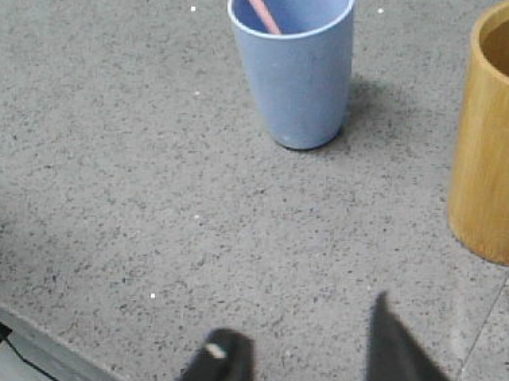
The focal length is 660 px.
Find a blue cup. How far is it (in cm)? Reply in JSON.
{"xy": [299, 69], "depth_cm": 40.2}
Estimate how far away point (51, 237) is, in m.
0.44
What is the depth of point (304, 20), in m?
0.46
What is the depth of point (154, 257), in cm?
42.0
